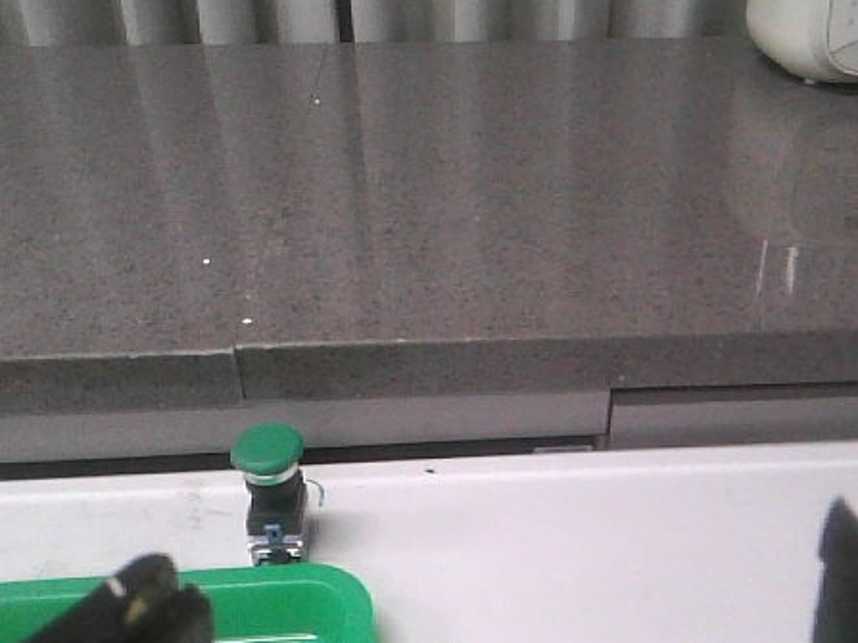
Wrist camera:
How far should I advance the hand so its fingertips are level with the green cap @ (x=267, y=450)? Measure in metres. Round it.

0.36 m

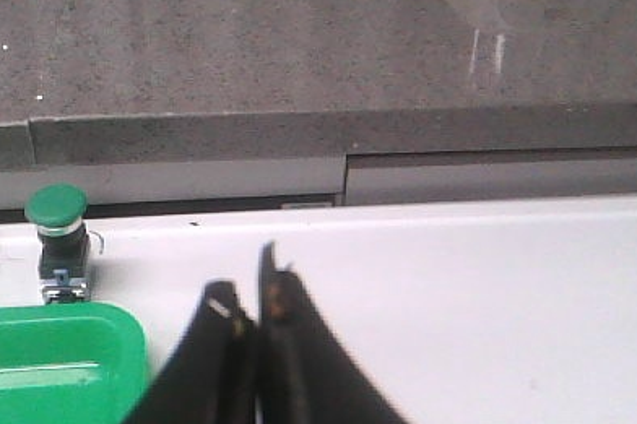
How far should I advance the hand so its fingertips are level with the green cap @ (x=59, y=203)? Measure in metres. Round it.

0.36 m

